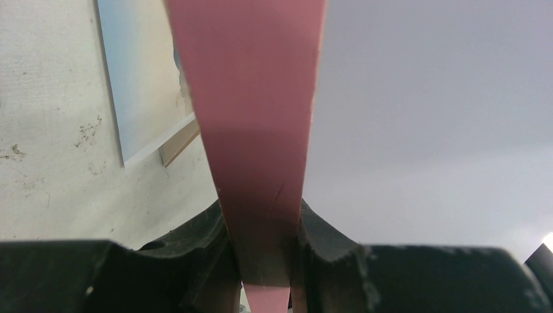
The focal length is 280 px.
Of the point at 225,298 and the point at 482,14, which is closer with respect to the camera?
the point at 225,298

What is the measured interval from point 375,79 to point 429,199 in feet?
1.293

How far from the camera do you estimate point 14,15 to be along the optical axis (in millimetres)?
189

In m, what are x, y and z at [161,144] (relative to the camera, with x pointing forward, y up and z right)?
(0.412, 0.023, -0.166)

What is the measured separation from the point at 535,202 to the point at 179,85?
0.963 meters

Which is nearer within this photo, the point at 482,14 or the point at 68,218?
the point at 68,218

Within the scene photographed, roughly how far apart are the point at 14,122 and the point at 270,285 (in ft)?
0.765

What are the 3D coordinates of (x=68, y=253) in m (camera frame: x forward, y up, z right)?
(0.033, -0.011, -0.024)

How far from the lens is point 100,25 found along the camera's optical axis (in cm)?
24.9

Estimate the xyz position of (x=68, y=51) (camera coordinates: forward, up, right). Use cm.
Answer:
(23.2, 9.1, -17.2)

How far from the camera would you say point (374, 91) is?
2.408ft

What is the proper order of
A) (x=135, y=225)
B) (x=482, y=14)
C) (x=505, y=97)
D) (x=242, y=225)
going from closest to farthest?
(x=242, y=225)
(x=135, y=225)
(x=482, y=14)
(x=505, y=97)

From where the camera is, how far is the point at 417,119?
735 mm

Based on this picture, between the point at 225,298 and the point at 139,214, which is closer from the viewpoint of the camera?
the point at 225,298

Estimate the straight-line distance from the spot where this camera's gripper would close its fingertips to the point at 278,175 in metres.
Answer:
0.078

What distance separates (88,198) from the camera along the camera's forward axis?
0.316 metres

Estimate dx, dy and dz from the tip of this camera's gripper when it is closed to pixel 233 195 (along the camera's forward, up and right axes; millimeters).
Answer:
(-70, 7, -6)

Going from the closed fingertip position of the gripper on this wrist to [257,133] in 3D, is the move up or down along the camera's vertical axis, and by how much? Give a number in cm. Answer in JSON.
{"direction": "up", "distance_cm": 2.3}

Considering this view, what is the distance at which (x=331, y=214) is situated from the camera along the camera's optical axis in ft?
2.951

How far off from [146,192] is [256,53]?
0.428m

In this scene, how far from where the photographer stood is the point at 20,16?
0.632 ft

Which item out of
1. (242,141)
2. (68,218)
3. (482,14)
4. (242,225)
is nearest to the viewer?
(242,141)

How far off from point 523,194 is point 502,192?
0.052 metres

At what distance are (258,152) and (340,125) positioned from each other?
749 mm

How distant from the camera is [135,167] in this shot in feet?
1.243

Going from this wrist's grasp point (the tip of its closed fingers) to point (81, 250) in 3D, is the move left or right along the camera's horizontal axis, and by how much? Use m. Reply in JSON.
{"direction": "left", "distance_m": 0.018}

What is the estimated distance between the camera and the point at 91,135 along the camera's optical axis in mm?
288
